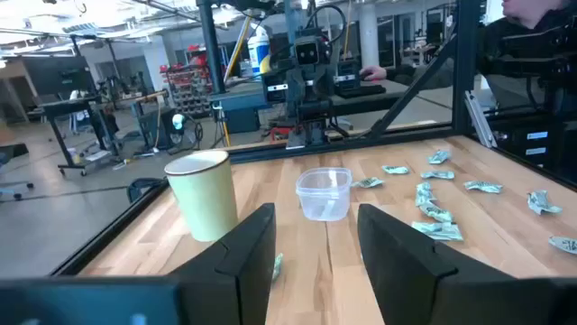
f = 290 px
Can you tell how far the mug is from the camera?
~15.4 inches.
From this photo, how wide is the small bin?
~2.9 inches.
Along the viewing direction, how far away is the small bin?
~16.7 inches.
